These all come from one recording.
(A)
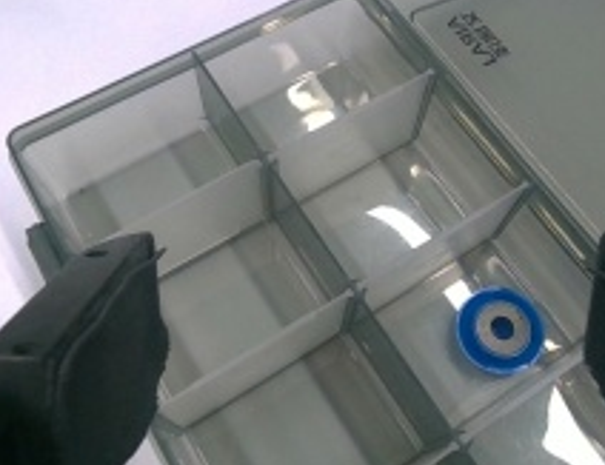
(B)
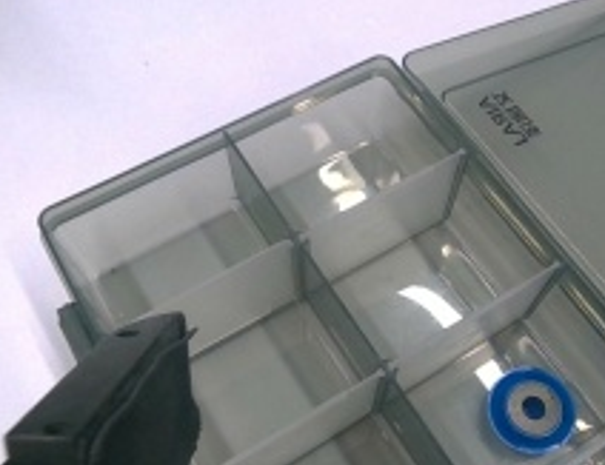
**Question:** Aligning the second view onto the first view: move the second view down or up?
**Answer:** up

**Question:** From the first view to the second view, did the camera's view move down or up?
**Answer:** up

